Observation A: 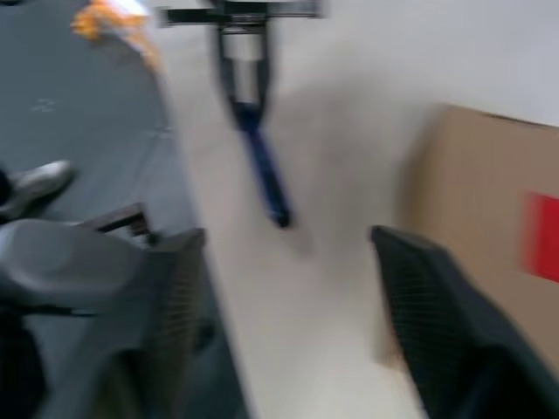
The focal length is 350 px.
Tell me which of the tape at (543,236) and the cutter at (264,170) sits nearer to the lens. the tape
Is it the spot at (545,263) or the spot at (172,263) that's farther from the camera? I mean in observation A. the spot at (545,263)
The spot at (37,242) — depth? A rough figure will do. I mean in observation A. 13 inches
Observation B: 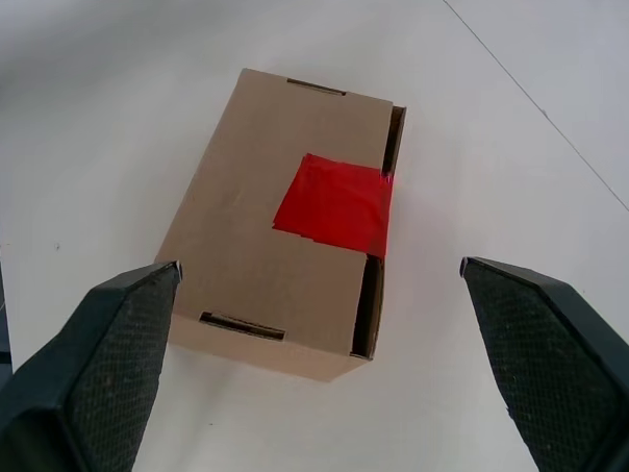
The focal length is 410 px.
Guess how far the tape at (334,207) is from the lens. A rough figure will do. 7 inches
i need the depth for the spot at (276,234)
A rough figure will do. 6 inches
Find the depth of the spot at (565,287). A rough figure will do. 3 inches
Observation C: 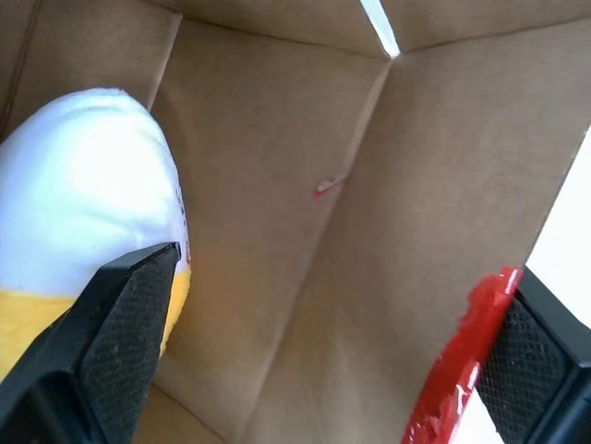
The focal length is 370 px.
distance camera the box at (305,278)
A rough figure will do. 6 inches
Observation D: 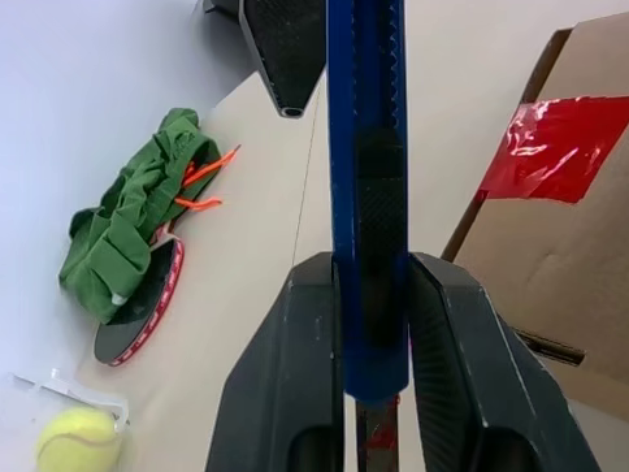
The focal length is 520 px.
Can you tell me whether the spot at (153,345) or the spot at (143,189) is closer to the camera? the spot at (153,345)
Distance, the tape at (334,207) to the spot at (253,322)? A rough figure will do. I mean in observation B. 2 inches
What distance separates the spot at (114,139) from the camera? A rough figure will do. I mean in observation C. 4 inches
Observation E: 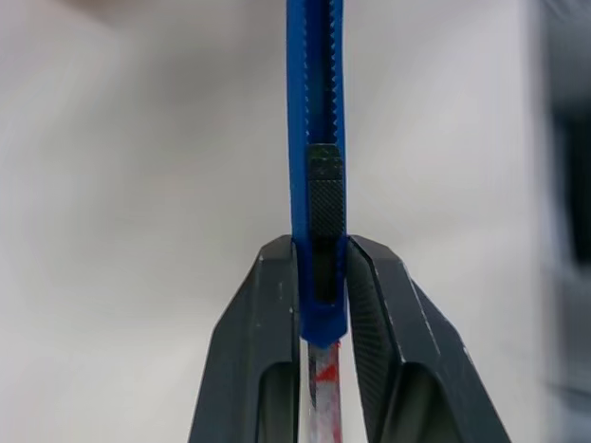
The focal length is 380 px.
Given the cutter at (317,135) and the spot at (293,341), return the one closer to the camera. the spot at (293,341)
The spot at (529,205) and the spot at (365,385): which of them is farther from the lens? the spot at (529,205)
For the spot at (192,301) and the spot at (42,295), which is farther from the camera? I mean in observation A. the spot at (42,295)
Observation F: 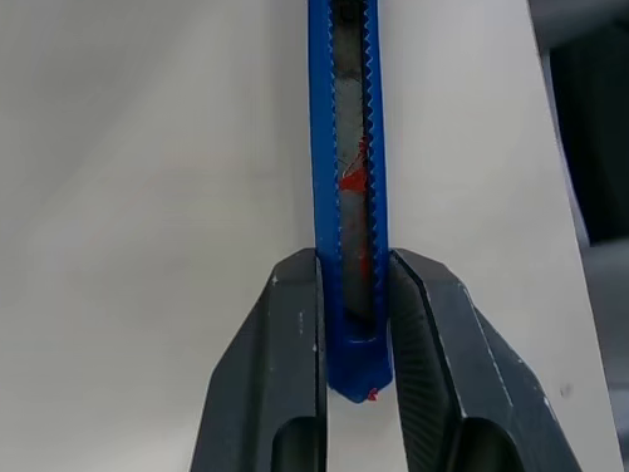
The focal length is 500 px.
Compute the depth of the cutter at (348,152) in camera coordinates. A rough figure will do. 4 inches
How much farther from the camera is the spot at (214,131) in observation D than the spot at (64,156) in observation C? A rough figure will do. 27 inches
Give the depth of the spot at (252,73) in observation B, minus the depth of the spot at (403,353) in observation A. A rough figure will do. 5 inches
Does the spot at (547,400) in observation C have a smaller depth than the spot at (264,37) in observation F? yes
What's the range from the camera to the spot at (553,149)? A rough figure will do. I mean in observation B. 12 inches
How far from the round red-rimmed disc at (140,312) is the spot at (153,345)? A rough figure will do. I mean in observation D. 2 inches
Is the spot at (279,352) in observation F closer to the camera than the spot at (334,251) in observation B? yes
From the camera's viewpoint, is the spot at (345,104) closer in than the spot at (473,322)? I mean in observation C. no
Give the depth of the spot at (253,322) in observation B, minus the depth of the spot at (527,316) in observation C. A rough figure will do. 3 inches
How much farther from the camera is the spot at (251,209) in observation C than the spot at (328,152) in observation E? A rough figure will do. 3 inches
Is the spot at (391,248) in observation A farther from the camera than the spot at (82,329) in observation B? yes
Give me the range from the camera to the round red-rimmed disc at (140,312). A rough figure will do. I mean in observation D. 22 inches
